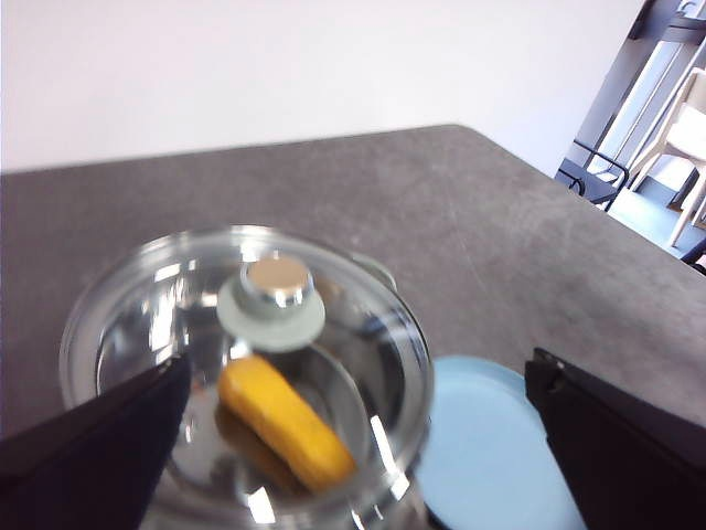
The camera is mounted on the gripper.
Distance and direction, both horizontal and vertical, from the gripper's aim to the light-blue plate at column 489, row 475 in cm? Roughly is fine. Digits only. Use signs: + is left and up. -12, -26
Left or right of the gripper: the lid at column 334, row 347? left
Along the direction of approach, how far does the lid at column 334, row 347 lie ahead of the tips in cm? Roughly is fine. Digits only. 28
